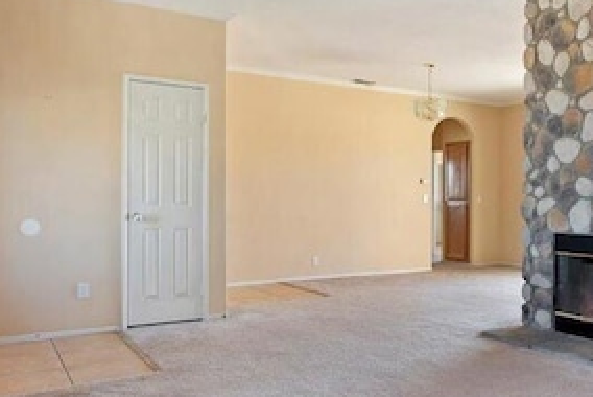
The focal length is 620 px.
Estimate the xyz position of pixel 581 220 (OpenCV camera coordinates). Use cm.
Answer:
(212, 16, 433)

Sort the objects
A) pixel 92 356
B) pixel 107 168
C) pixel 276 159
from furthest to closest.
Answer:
1. pixel 276 159
2. pixel 107 168
3. pixel 92 356

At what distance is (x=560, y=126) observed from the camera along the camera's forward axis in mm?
4537

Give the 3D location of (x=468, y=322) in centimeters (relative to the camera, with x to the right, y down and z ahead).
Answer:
(152, 109, 522)

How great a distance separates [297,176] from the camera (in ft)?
26.6

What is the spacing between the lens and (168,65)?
5.43 meters

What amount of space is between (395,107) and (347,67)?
1.54 meters

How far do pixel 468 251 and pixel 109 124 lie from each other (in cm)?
638

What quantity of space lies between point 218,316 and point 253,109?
121 inches

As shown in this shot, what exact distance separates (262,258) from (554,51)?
450 centimetres

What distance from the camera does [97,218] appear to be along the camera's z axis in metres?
5.18

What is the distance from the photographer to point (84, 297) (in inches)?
202

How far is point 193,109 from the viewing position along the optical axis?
5.50m

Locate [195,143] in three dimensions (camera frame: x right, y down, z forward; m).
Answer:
(-0.83, -0.47, 5.51)

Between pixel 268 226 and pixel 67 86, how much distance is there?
3.40 m

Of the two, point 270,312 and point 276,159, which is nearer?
point 270,312

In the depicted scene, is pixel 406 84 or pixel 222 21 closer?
pixel 222 21

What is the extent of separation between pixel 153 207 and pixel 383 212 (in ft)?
13.5

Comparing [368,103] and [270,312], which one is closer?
[270,312]

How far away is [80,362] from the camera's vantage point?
168 inches

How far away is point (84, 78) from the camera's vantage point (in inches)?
203

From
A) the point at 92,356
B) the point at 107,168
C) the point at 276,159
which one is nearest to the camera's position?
the point at 92,356

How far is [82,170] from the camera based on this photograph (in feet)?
16.9
